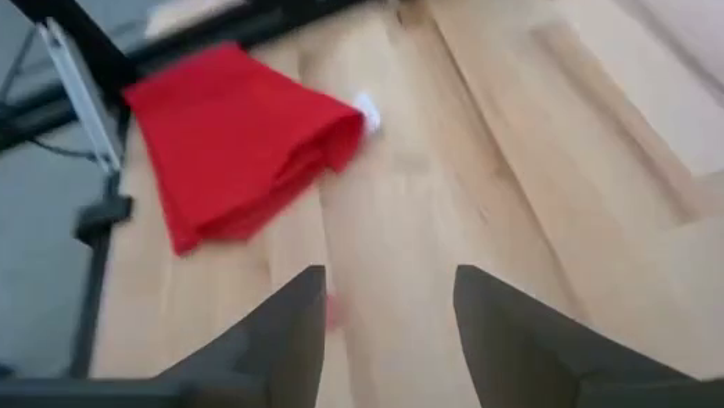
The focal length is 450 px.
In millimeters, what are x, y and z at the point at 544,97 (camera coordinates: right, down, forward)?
(135, -78, 333)

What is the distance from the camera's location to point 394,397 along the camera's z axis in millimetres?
249

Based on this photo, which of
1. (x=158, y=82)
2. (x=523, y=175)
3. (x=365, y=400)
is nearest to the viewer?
(x=365, y=400)

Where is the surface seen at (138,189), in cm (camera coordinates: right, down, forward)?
(-20.5, -1.3, 40.8)

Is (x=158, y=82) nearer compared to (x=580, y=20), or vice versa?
(x=580, y=20)

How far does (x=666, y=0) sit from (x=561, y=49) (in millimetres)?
88

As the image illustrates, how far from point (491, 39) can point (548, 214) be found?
0.577ft

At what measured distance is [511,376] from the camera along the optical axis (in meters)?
0.08

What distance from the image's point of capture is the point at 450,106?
35.4cm

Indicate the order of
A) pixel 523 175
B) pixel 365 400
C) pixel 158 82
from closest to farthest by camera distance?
pixel 365 400, pixel 523 175, pixel 158 82

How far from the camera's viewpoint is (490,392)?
87 mm

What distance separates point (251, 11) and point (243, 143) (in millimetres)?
195

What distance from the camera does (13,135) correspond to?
509mm

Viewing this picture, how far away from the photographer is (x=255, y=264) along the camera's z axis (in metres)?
0.32

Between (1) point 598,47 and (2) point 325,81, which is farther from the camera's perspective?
(2) point 325,81

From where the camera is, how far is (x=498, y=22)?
0.39 meters

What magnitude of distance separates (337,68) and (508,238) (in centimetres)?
23.1

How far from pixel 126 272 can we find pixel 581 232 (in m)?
0.33

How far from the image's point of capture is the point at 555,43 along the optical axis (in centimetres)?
35.8

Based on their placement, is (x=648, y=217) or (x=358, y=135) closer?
(x=648, y=217)

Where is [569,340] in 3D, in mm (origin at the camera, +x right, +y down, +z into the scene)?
(32, 21, 69)

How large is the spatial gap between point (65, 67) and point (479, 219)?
1.355ft

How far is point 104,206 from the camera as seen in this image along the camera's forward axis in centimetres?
40.0
